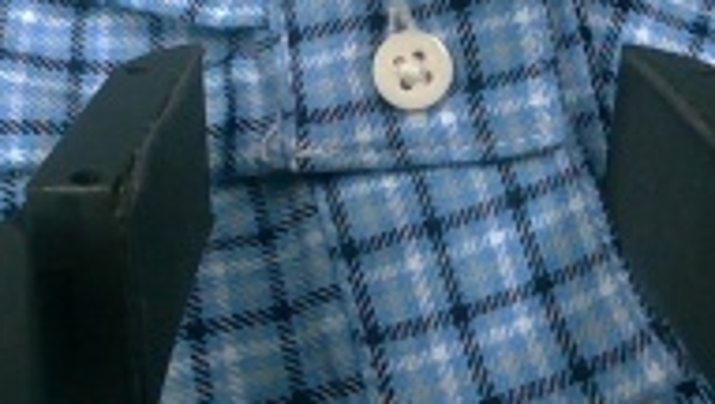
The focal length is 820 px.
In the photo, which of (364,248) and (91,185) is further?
(364,248)

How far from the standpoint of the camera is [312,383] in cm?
14.4

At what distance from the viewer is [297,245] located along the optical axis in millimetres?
147

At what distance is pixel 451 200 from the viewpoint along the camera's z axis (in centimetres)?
14.5

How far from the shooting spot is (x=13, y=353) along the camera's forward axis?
0.062m

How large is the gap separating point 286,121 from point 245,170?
0.012 meters

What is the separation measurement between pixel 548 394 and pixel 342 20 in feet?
0.241

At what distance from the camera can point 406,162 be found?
0.478ft

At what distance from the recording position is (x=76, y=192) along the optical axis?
7.4 cm

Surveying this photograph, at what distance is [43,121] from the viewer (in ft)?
0.496

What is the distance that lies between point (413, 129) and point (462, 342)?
0.123 feet

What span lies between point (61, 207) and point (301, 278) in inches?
2.96

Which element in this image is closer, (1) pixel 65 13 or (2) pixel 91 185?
(2) pixel 91 185

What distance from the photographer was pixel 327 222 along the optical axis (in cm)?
14.6

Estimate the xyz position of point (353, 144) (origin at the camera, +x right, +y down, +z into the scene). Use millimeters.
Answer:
(-1, -11, 146)

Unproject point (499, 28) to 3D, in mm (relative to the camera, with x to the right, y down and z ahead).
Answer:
(26, -32, 146)

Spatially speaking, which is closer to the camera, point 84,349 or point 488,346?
point 84,349

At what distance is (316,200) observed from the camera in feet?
0.482

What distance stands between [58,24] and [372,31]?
0.200 ft

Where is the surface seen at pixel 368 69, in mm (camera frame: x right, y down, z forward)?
(2, -24, 147)

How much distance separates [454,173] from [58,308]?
83mm
